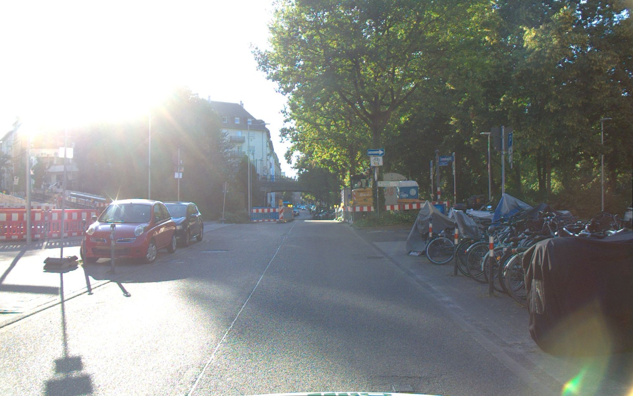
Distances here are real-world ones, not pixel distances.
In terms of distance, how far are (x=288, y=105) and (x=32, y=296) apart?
32533mm

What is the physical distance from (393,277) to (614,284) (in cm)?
534

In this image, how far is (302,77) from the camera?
24726 mm

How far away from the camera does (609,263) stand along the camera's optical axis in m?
5.30

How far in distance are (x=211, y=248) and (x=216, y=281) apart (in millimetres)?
7554

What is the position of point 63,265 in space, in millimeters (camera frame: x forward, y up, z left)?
(11978, -1516, 5801)

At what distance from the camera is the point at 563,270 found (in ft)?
16.8

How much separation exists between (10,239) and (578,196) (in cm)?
2645

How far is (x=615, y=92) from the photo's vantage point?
1180 inches

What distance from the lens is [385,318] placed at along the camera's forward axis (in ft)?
22.5

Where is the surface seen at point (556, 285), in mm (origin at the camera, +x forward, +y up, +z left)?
(5300, -865, -2333)

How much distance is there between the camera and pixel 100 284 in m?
10.3

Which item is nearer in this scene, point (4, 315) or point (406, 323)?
point (406, 323)

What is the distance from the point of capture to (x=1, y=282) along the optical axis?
10073 millimetres

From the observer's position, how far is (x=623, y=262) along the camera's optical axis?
532 cm

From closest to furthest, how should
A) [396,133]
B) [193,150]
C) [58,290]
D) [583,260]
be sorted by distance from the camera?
1. [583,260]
2. [58,290]
3. [396,133]
4. [193,150]

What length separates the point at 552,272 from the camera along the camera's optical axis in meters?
5.27

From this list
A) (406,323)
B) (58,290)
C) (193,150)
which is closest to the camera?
(406,323)

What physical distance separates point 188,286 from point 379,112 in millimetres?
21261

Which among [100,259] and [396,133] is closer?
[100,259]

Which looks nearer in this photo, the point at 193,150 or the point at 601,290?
the point at 601,290

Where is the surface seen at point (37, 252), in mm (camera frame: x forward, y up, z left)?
(15524, -1607, 8277)

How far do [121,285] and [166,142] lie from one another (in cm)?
3389
